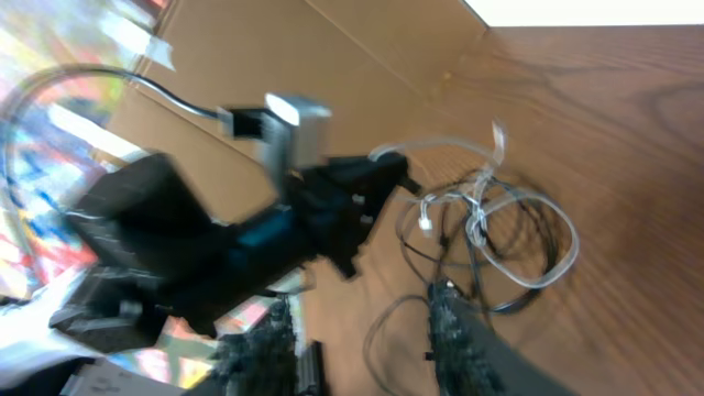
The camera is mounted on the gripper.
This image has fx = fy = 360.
Prompt: Compared with the surface at x=32, y=204, is the surface at x=153, y=26 farther from the camera?
Response: No.

Prompt: How far back from the lens is the surface at x=387, y=162? [centimetres]
Response: 29.1cm.

Prompt: For the log: distance between the surface at x=32, y=204 and the surface at x=394, y=130? [centimetres]
Response: 92.9cm.

Prompt: Estimate depth: the surface at x=472, y=257. [centimetres]
Response: 50.9cm.

Prompt: Which has the lower depth value, the surface at x=394, y=130 or the surface at x=666, y=371?
Response: The surface at x=666, y=371.

Prompt: The surface at x=246, y=75: less than 200cm from camera?
Response: Yes.

Prompt: Any idea how far the surface at x=246, y=75 is from the surface at x=472, y=257? [centimetres]
Response: 63.6cm.

